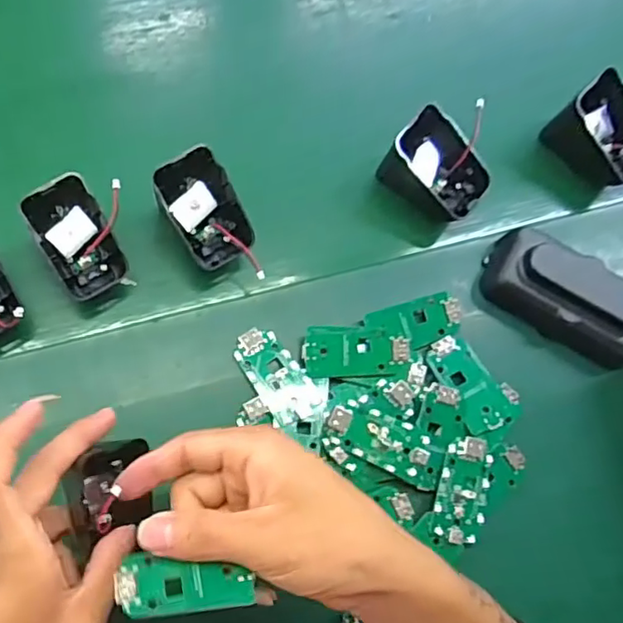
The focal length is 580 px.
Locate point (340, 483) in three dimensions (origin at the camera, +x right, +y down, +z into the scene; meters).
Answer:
(0.012, 0.080, 0.261)

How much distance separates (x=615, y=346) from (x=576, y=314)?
0.03 metres

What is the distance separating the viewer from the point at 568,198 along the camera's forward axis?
1.667 ft

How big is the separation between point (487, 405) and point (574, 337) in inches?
2.86

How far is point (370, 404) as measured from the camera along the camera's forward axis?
36.8cm

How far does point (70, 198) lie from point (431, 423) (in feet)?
0.86

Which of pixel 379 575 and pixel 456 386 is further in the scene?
pixel 456 386

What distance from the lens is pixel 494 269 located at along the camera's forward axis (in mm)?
429

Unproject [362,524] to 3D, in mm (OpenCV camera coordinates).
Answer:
(22, 95, 250)

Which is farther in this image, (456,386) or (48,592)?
(456,386)

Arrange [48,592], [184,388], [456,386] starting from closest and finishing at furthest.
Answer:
[48,592] → [184,388] → [456,386]

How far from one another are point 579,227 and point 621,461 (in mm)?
158

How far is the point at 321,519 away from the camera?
0.24 metres

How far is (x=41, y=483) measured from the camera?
0.24m

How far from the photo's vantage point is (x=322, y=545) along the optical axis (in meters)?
0.24

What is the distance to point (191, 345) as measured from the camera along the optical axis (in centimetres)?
36.7

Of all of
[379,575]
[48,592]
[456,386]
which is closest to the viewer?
[48,592]

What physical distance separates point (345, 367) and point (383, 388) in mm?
27

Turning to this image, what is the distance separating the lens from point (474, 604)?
0.871ft

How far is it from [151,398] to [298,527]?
15.2cm

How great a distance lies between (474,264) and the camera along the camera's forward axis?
1.453 feet

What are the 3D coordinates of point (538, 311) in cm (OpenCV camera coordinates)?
(13.6, 1.0, 42.0)
